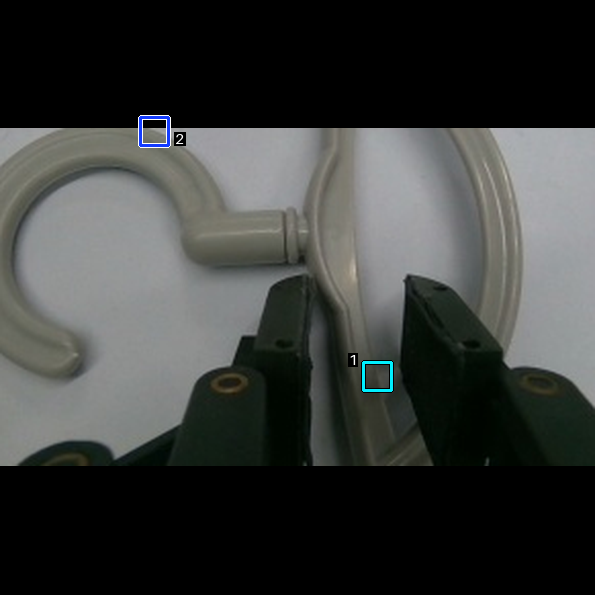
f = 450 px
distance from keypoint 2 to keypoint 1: 3.4 inches
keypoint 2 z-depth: 4.7 inches
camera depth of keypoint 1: 4.2 inches
